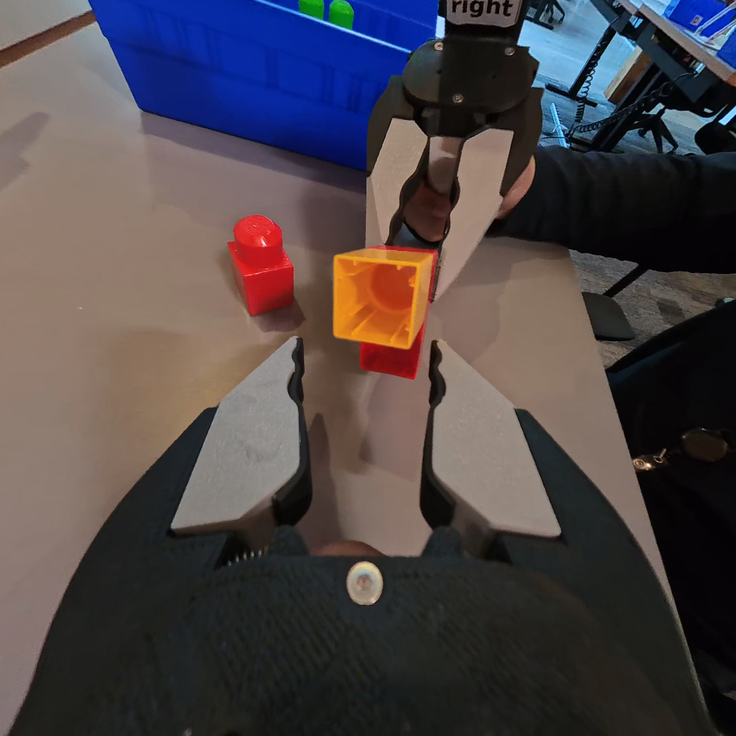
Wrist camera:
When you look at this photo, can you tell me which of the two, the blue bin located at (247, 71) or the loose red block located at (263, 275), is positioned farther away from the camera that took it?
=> The blue bin
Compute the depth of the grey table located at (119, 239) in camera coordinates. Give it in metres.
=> 0.222 m
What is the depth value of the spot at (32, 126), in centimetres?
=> 25.7 cm
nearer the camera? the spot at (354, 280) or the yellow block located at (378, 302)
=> The spot at (354, 280)
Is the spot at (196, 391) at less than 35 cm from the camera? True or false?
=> True
